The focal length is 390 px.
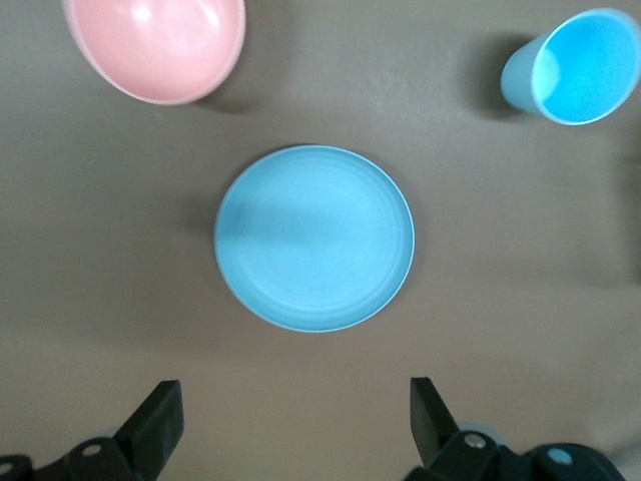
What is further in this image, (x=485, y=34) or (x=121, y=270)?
(x=121, y=270)

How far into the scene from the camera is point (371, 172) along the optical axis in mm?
381

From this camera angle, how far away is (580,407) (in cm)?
47.6

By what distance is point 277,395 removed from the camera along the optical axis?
479 mm

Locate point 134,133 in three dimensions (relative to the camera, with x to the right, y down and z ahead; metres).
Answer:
(-0.185, -0.106, 0.379)

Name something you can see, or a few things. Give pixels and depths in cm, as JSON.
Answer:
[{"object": "blue plate", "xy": [313, 238], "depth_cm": 40.9}]

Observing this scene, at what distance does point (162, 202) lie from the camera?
0.401 meters

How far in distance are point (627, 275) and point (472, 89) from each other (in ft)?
0.876

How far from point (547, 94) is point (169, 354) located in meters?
0.484

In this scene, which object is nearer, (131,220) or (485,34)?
(485,34)

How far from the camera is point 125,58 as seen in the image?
334 millimetres

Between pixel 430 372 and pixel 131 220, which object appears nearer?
pixel 131 220

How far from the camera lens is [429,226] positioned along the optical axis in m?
0.404

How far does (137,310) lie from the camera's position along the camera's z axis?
1.455 ft

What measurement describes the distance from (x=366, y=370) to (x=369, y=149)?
25.8 centimetres

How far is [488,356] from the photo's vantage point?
45.3 cm

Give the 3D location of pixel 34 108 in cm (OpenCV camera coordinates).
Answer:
(-28.0, -12.9, 37.3)

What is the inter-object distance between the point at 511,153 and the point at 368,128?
0.467ft
